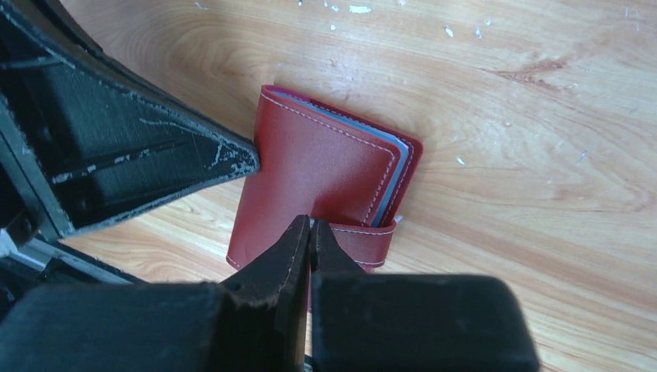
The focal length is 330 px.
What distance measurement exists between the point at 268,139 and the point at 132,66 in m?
0.098

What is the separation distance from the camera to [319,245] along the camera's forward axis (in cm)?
10.5

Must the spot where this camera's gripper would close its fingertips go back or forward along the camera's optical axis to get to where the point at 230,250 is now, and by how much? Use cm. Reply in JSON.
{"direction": "forward", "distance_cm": 4.1}

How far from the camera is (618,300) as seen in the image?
14.8cm

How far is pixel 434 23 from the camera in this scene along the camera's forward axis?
13.3cm

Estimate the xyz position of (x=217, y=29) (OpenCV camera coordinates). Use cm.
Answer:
(-5.3, -7.6, 16.2)

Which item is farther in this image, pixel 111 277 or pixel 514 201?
pixel 111 277

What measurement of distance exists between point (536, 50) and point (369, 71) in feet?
0.212

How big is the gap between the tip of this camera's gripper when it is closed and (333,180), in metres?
0.022

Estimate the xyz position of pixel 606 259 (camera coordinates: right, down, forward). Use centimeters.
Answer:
(12.3, 3.3, 14.4)

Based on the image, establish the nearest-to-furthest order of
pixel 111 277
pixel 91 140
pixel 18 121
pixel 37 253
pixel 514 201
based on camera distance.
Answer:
pixel 18 121 → pixel 91 140 → pixel 514 201 → pixel 111 277 → pixel 37 253

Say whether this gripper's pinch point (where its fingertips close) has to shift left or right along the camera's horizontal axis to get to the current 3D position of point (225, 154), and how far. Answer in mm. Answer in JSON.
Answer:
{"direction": "left", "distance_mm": 40}

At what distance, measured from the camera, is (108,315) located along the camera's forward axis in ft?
0.103

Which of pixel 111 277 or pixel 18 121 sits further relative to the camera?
pixel 111 277

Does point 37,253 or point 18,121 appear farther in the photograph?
point 37,253

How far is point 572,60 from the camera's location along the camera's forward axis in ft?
0.403

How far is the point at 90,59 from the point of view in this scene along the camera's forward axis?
11.6cm

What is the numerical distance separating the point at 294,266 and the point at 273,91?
0.311ft

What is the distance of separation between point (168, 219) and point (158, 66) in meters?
0.098

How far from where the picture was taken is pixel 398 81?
5.70 inches

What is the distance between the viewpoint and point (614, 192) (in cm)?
13.4

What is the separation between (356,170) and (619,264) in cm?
12.2

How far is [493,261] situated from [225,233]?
153mm

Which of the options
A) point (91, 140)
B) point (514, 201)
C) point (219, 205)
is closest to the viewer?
point (91, 140)

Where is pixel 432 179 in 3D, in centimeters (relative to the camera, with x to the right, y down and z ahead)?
(5.0, -0.2, 15.5)

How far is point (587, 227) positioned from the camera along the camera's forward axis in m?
0.141

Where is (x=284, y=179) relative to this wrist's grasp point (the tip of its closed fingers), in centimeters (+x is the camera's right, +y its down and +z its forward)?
(-1.3, -2.0, 0.9)
